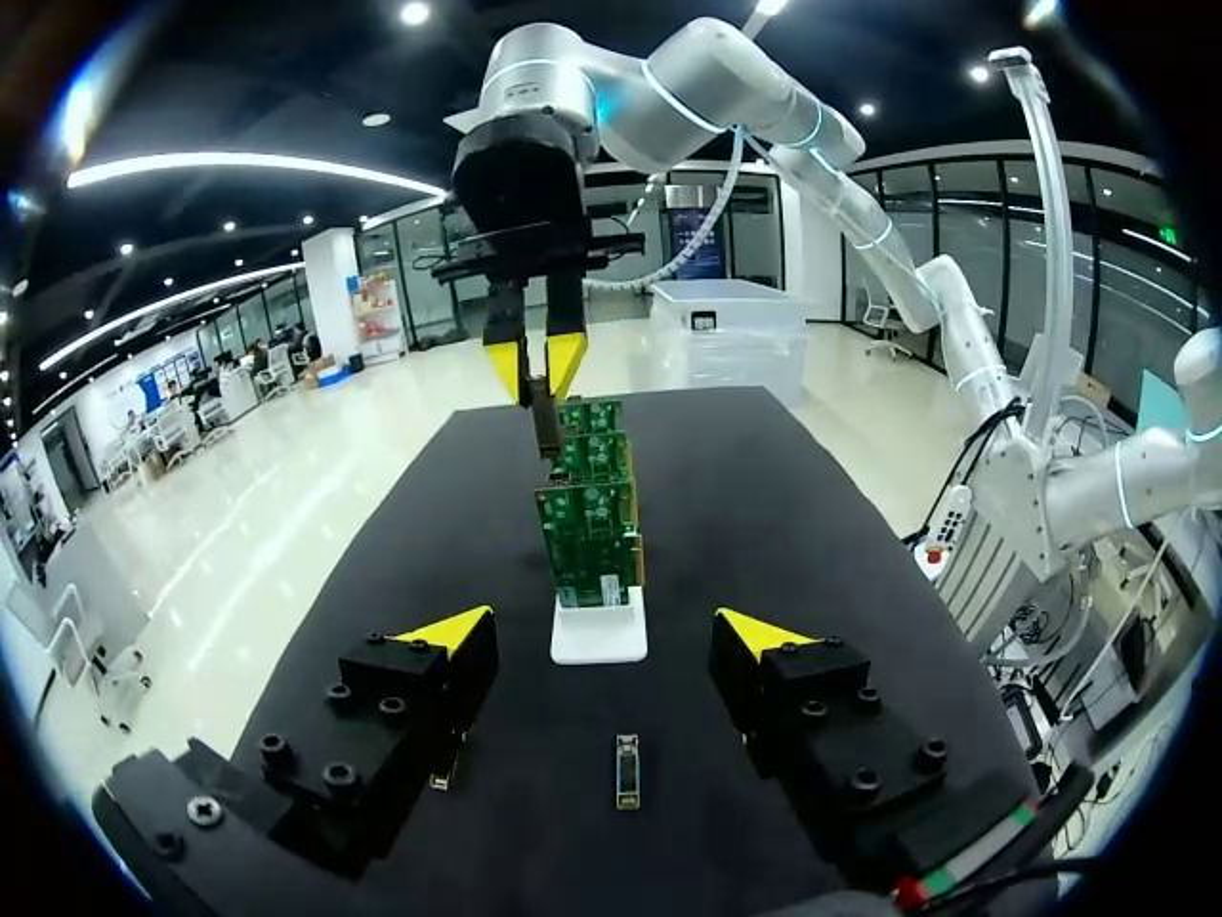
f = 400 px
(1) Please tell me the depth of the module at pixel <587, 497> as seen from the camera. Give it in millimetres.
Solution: I'd say 263 mm.
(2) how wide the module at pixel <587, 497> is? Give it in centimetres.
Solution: I'd put it at 6.5 cm.
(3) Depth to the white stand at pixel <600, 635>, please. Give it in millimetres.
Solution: It's 321 mm away.
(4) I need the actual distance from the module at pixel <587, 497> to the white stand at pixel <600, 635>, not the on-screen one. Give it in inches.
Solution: Approximately 5.4 in.
